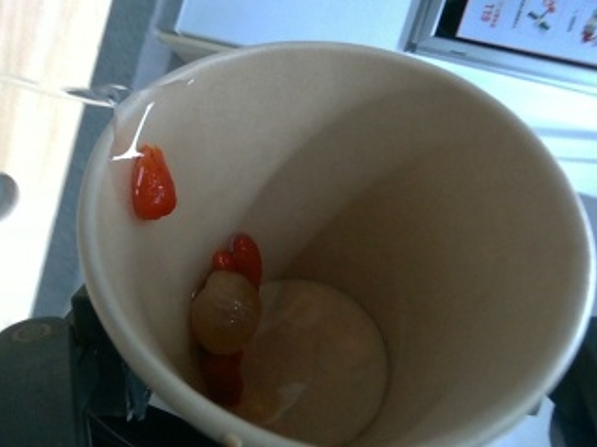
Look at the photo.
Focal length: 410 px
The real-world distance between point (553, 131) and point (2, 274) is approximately 1.649 m.
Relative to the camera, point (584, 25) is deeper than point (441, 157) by 1.204 m.
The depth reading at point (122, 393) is 0.071 m.
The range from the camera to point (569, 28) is 1.308 m.
